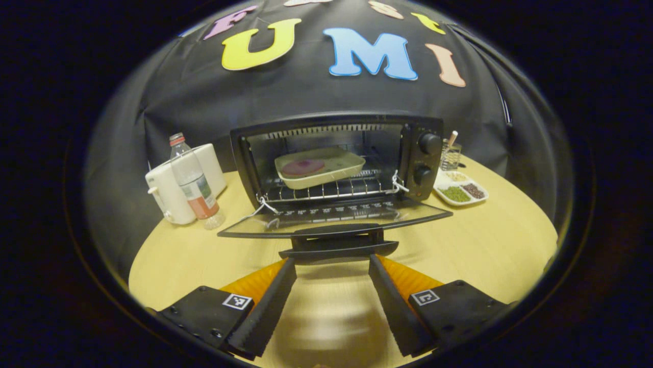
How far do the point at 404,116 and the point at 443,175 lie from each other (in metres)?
0.273

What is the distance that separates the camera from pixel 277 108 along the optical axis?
49.5 cm

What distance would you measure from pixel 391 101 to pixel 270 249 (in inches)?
24.92

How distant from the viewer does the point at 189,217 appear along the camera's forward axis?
0.995 feet

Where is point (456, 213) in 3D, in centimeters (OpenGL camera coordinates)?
(26.3, -6.0, -25.1)

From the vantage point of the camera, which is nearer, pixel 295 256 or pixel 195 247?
pixel 295 256

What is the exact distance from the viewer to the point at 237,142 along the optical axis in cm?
22.5

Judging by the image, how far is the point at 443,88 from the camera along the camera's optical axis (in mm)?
442

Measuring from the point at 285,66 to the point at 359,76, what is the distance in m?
0.268

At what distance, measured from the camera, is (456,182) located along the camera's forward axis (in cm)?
32.4

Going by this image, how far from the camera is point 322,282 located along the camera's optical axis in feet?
0.582

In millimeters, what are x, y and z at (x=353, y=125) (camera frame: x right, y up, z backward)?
(39, 102, -221)

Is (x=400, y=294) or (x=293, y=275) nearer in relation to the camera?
(x=400, y=294)

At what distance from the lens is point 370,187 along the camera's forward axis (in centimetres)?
30.4

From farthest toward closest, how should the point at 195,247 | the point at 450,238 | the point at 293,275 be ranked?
the point at 195,247 > the point at 450,238 > the point at 293,275

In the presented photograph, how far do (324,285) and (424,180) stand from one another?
0.253 metres

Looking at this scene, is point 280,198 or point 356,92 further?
point 356,92

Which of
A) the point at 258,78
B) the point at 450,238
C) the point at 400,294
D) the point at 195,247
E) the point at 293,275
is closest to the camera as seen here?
the point at 400,294

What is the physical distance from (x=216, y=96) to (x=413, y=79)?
0.773 metres

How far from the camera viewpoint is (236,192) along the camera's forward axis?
440 mm

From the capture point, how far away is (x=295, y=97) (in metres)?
0.481

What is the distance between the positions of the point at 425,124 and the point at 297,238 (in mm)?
260

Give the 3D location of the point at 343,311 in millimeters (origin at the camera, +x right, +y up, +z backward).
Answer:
(20, -162, -136)
